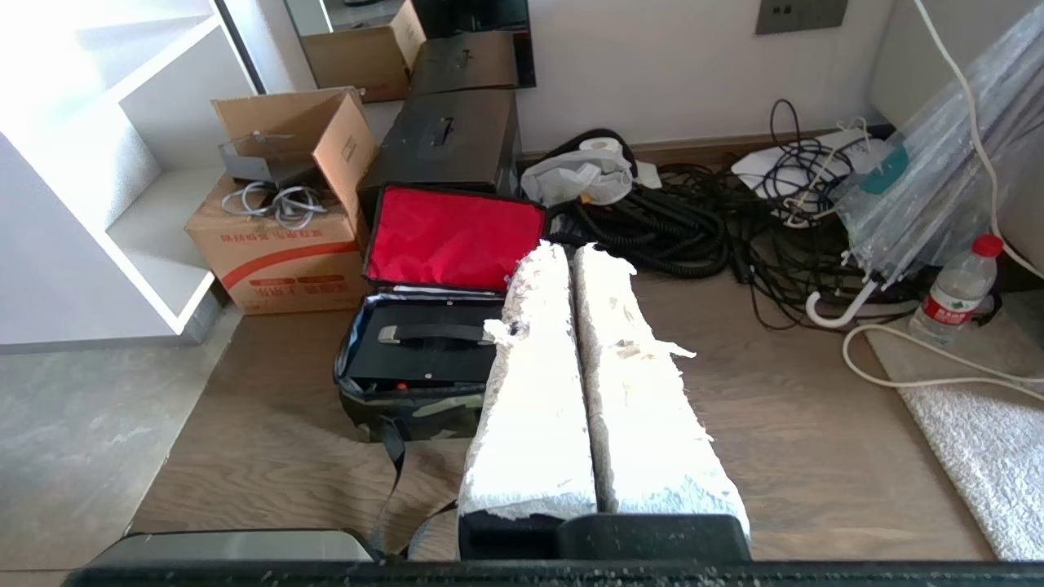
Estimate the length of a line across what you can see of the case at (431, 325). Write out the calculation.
Actual size ≈ 41.4 cm
Edges: (402, 435), (467, 192)
Apparent size = sqrt((467 - 402)^2 + (435 - 192)^2) = 252 px
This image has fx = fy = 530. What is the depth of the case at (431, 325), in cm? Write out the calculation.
Depth = focal length * actual size / apparent size = 530 * 41.4 / 252 = 87.1 cm
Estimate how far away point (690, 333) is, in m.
0.945
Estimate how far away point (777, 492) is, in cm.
73.0
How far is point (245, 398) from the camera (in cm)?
95.0
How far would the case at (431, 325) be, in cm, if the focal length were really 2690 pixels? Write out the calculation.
Depth = focal length * actual size / apparent size = 2690 * 41.4 / 252 = 441.9 cm
